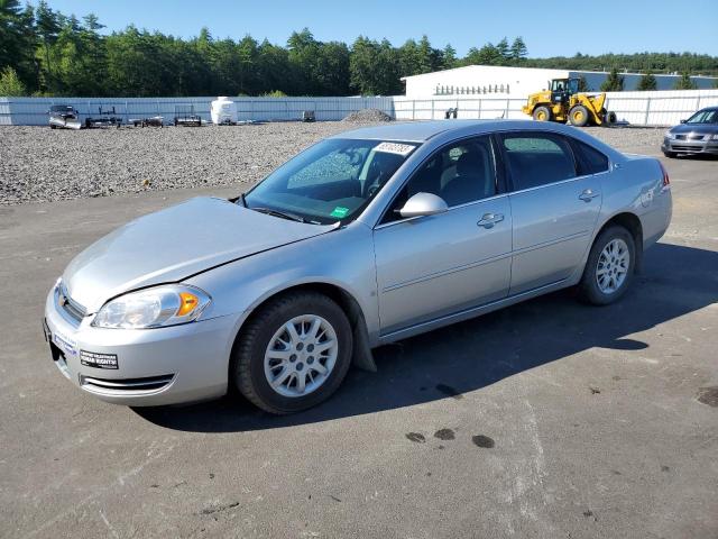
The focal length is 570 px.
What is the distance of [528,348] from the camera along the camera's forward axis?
166 inches

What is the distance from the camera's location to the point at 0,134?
97.2ft

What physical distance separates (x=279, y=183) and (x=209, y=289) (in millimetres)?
1620

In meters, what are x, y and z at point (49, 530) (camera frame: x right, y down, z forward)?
(-1.31, 1.11, 2.44)

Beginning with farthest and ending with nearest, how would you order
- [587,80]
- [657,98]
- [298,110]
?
[587,80]
[298,110]
[657,98]

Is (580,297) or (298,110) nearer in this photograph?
(580,297)

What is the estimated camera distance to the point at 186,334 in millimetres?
2916

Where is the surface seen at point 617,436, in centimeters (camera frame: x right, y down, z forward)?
(140, 90, 310)

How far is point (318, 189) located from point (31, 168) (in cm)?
1397

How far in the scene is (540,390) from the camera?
361 centimetres

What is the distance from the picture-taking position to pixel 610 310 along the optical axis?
16.2 feet

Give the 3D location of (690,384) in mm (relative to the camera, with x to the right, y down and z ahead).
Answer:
(2121, 736, 3678)

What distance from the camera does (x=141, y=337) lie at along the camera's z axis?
9.43ft

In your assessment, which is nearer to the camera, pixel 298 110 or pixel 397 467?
pixel 397 467

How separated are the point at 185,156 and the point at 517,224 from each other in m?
16.9

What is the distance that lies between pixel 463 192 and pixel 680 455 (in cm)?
203

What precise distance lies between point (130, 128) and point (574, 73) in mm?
44004

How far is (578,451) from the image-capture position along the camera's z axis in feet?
9.73

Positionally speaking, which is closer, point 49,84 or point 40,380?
point 40,380

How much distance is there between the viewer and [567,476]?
2777 mm

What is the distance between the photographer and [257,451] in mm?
2992

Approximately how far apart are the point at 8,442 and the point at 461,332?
10.1 feet

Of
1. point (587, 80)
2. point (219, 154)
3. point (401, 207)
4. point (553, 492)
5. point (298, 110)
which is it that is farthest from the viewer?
point (587, 80)
